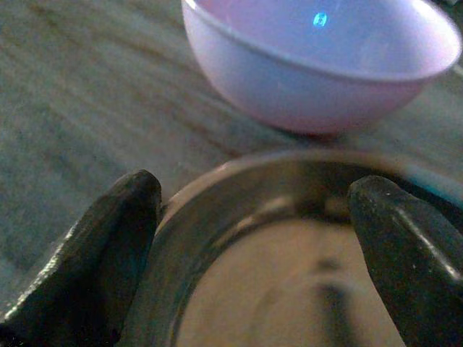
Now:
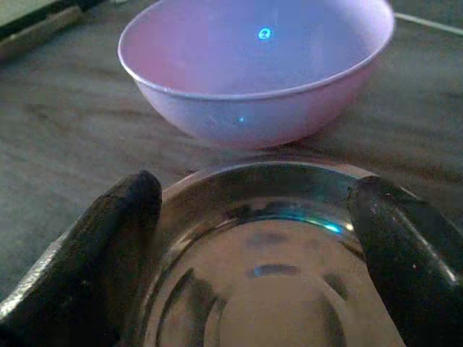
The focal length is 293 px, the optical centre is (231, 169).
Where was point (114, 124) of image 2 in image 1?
[132, 58]
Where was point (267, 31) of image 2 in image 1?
[323, 18]
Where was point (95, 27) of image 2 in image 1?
out of view
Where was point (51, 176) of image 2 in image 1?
[50, 88]
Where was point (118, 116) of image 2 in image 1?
[137, 51]
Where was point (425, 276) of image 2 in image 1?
on the gripper
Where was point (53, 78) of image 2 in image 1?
out of view
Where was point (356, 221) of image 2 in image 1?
on the gripper
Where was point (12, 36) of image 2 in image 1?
out of view
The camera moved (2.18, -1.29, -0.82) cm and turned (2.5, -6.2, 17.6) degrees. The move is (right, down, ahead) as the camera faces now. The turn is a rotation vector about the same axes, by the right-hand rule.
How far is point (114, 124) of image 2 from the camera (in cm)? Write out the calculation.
Match in image 1: (132, 58)
Lens distortion: small
Corrected for the turn = (132, 58) rotated by (-2.5, 6.2, -17.6) degrees = (141, 104)
Shift in x = 141 - 114 = 27 px
Pixels from centre = 141 - 231 = -90 px
Depth = (focal length * move right - pixels from centre * move ahead) / shift = (293 * 2.18 - (-90) * (-0.82)) / 27 = (638.74 - 73.8) / 27 = 564.94 / 27 = 20.9 cm
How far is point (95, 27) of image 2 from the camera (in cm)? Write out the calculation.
Match in image 1: out of view, so can't triangulate
Depth: about 35.0 cm
